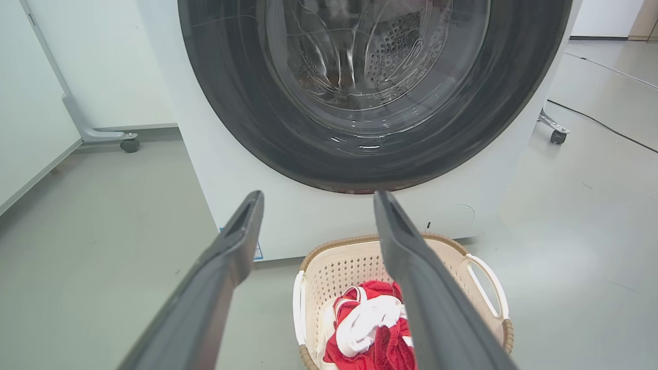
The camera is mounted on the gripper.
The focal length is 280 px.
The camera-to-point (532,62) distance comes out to 39.7cm.
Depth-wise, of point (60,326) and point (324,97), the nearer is point (324,97).
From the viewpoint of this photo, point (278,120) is 41.6cm away.
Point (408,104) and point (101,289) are 79.1cm apart.
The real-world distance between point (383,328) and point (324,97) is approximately 38.2cm.
